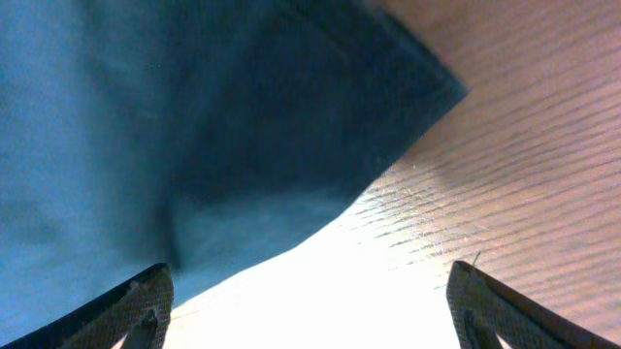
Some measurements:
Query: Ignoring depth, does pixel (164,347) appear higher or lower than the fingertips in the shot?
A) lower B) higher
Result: A
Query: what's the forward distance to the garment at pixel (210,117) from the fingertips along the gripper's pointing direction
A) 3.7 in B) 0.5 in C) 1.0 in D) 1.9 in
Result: D
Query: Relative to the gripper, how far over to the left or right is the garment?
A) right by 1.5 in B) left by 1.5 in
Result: B
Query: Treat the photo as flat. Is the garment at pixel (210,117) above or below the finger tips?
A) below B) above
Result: B
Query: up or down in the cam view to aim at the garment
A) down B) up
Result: B
